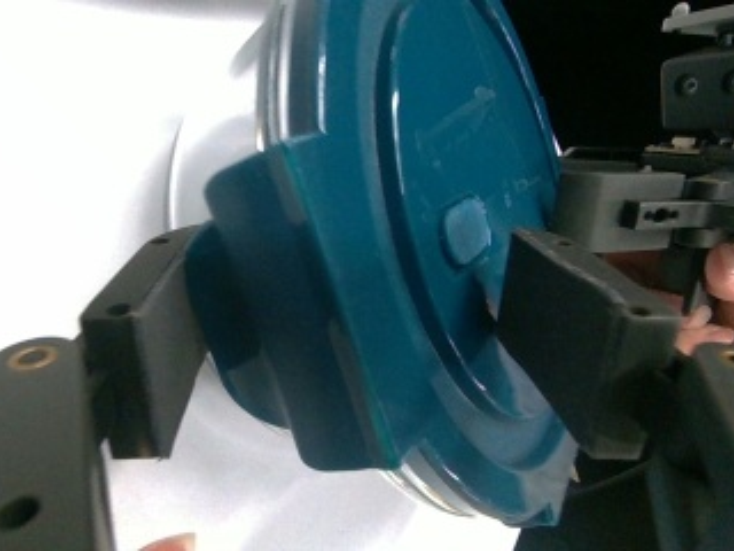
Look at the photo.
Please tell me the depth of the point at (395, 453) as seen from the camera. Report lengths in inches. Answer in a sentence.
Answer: Relative to the camera, the point at (395, 453) sits at a depth of 3.2 in.
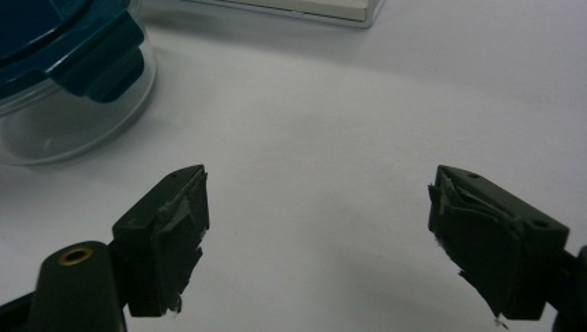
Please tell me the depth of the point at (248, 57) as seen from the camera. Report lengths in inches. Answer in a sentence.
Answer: Relative to the camera, the point at (248, 57) sits at a depth of 8.9 in.
